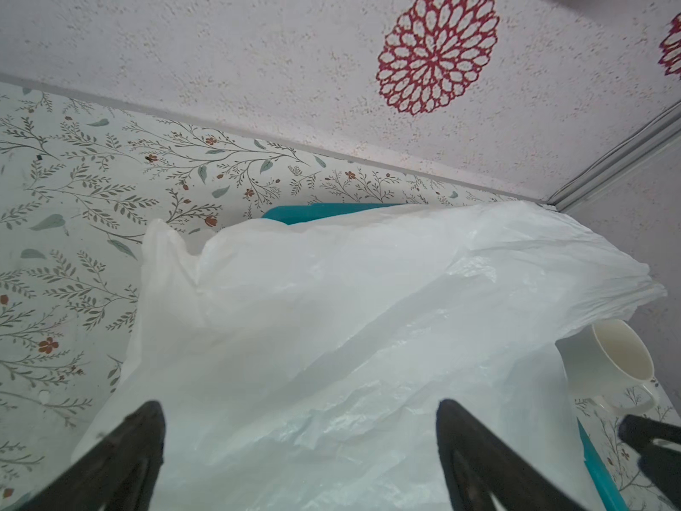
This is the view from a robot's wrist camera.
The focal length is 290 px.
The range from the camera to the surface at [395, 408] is 8.5in.
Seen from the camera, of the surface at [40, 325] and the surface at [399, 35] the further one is the surface at [399, 35].
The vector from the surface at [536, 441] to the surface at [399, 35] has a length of 18.6in.
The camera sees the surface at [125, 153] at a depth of 14.2in.
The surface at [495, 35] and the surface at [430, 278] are 16.1in apart.
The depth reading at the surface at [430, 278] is 9.2in.
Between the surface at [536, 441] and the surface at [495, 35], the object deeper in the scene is the surface at [495, 35].
